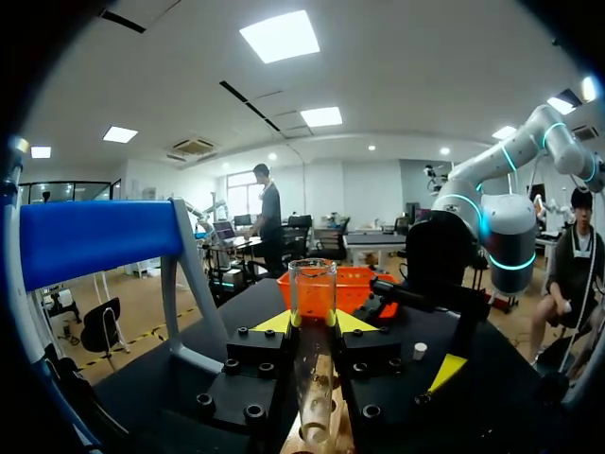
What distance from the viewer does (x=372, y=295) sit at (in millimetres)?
218

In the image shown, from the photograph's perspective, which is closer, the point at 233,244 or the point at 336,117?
the point at 233,244

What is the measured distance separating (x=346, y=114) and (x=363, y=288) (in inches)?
126.01

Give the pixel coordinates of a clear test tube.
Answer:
(312, 331)

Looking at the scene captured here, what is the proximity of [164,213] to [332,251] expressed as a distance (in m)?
2.58

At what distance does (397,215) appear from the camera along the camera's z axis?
494.7 cm

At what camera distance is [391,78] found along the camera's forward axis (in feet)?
5.55

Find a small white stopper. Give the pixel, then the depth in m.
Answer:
(418, 351), 0.257 m

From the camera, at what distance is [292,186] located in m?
5.34

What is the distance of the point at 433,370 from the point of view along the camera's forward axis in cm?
22.4

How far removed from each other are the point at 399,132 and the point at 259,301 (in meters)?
3.96

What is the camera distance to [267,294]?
1.962 feet

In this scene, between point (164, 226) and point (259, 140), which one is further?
point (259, 140)

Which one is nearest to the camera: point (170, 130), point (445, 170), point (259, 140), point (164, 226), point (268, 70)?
point (164, 226)

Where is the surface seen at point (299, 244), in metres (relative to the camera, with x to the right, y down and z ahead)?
(-0.154, 0.086, 2.325)

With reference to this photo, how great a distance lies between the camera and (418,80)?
1.63m

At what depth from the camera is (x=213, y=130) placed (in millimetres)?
2873

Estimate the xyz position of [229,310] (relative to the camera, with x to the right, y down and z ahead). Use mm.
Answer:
(-220, 195, 474)

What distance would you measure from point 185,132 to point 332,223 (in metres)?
3.40
